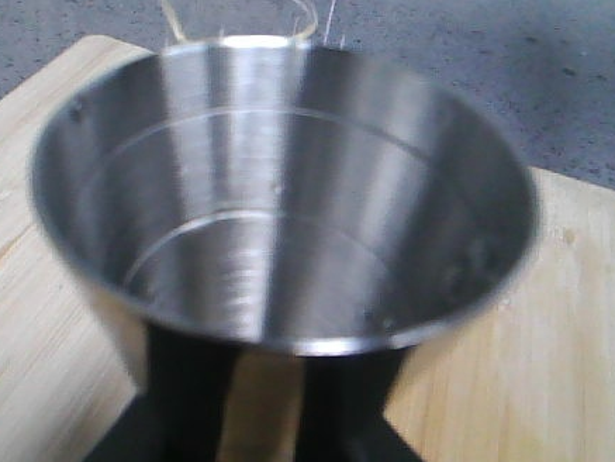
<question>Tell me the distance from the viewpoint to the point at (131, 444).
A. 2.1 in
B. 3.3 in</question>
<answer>B</answer>
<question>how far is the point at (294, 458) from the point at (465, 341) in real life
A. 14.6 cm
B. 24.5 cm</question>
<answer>A</answer>
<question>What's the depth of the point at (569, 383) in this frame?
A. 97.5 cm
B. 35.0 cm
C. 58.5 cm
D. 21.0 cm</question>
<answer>D</answer>
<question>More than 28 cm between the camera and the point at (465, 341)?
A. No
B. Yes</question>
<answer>A</answer>
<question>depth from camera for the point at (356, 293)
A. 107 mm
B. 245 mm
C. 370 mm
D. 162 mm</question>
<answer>A</answer>
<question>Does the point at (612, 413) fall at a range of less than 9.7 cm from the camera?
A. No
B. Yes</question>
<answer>A</answer>
